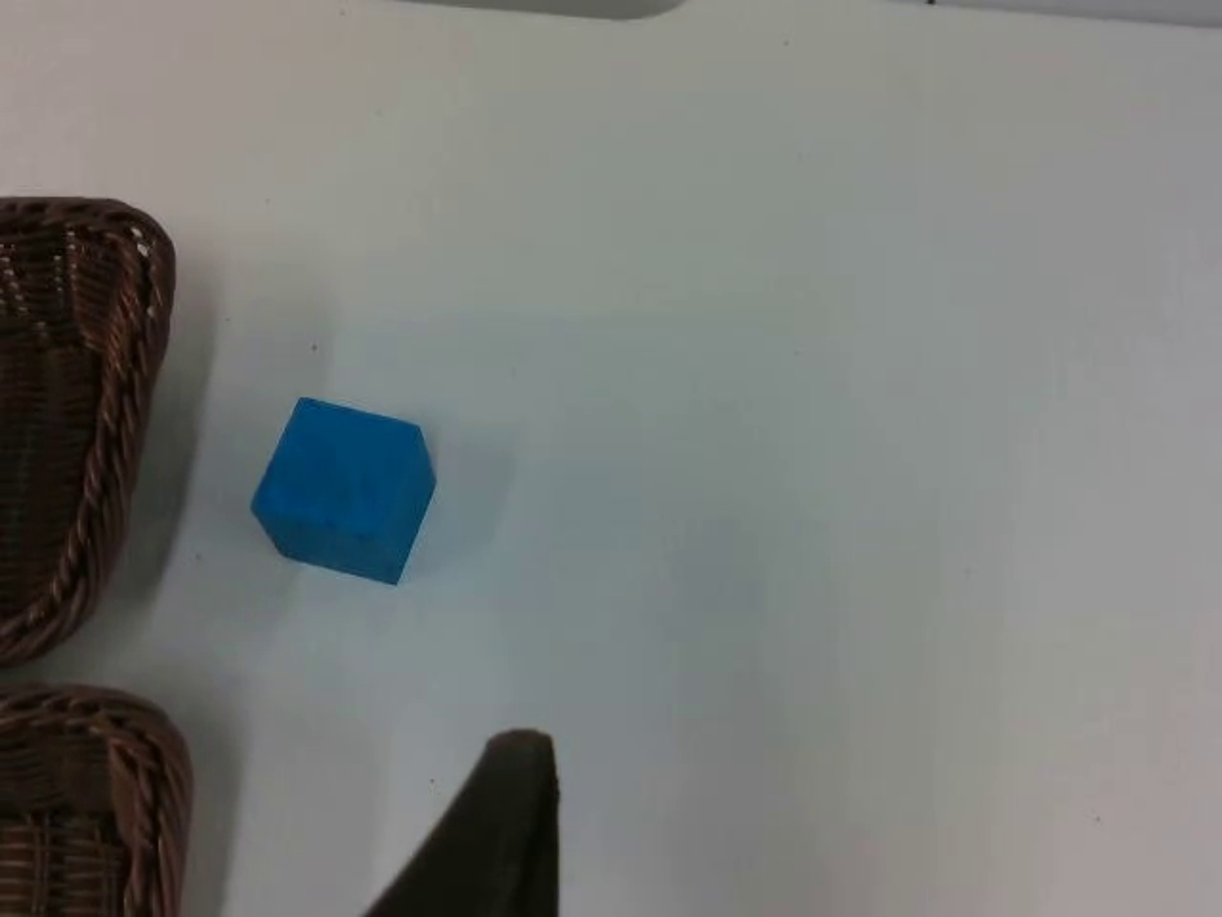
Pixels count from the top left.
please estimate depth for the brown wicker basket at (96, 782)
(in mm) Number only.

392

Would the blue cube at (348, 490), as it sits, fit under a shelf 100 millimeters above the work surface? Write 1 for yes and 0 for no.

1

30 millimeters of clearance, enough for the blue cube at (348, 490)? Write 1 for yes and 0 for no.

0

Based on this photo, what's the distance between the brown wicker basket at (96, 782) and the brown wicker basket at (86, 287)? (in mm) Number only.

202

